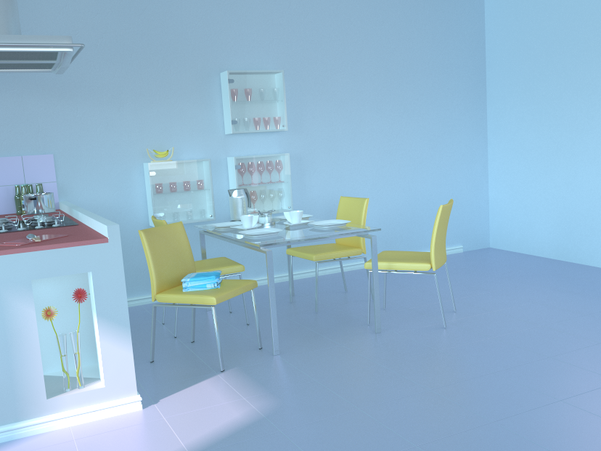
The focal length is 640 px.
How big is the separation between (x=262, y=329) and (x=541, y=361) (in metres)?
1.61

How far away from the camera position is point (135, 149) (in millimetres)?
4600

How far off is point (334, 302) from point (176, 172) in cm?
144

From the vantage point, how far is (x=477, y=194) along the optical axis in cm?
599

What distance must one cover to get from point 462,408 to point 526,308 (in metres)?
1.58

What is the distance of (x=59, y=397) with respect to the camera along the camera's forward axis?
2.61 m

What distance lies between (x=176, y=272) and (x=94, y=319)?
786mm

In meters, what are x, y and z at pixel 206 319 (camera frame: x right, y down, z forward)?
(-0.61, 0.61, 4.17)

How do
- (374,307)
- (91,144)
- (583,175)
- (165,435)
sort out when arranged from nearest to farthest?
(165,435), (374,307), (91,144), (583,175)

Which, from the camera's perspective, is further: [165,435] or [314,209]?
[314,209]

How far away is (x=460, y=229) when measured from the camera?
19.5 feet

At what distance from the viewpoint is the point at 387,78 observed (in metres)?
5.46

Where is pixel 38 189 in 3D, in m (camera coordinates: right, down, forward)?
(-1.66, -0.22, 4.11)

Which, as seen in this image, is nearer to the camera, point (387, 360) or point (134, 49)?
point (387, 360)

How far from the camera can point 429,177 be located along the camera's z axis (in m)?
5.73

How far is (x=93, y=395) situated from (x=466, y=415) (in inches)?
59.7

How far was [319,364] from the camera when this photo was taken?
317cm

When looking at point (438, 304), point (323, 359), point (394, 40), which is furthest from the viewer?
point (394, 40)

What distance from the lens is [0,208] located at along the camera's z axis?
4243mm

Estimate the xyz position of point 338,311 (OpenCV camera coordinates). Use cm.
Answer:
(25, 55, 415)

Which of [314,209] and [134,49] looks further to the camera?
[314,209]

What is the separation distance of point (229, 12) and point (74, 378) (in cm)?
304

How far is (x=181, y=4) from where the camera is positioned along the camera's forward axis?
4663 mm
